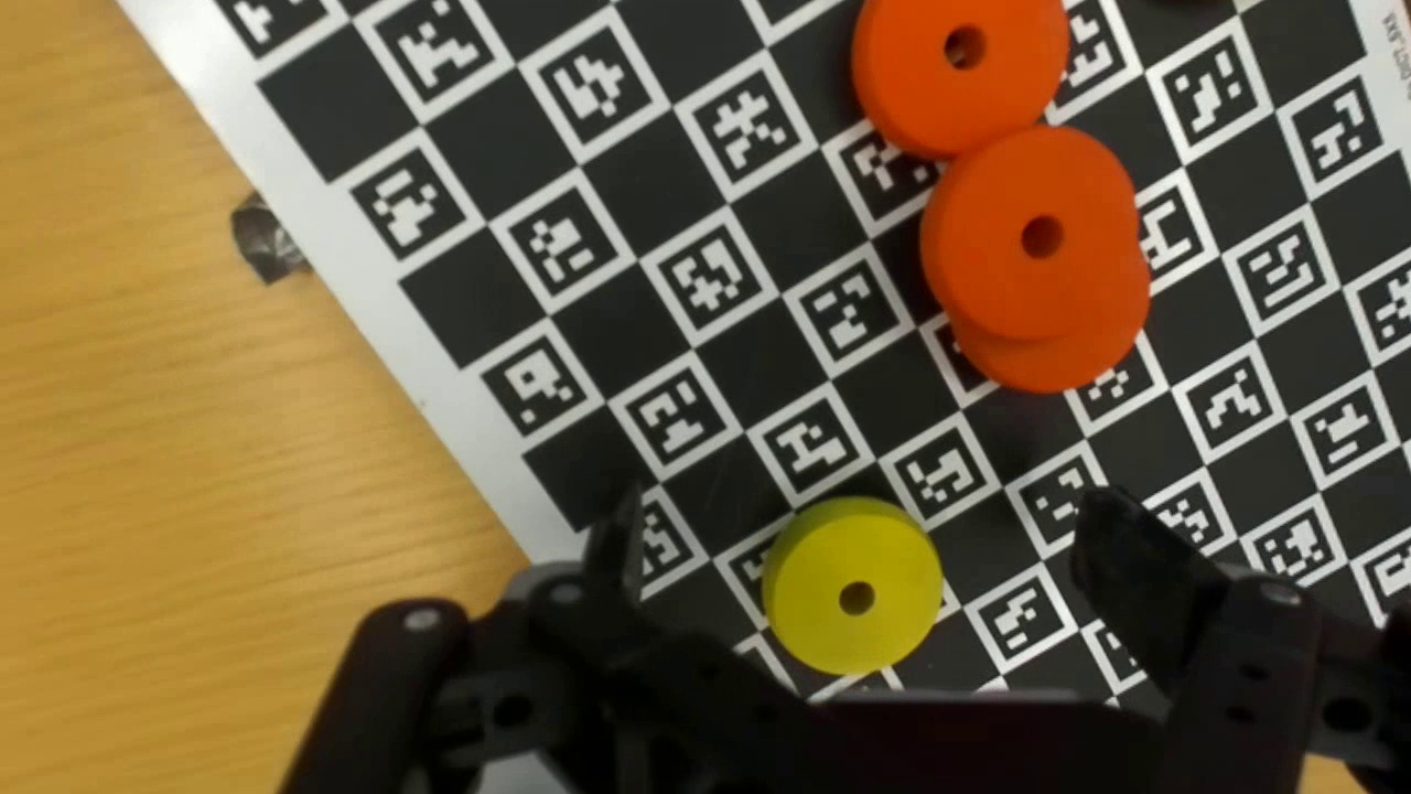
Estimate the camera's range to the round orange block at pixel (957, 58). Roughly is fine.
6 inches.
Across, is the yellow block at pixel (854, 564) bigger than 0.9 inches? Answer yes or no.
Yes.
